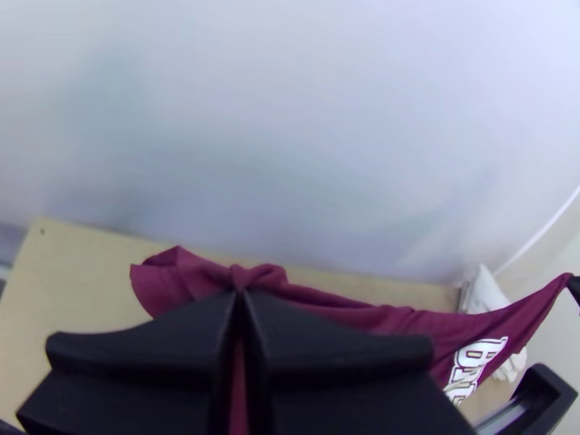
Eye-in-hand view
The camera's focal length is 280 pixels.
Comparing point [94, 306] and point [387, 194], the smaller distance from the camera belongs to point [94, 306].
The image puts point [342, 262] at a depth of 64.2 cm.
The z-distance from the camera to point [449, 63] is 30.4 cm.
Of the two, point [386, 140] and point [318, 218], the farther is point [318, 218].
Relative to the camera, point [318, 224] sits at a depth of 52.4 cm.
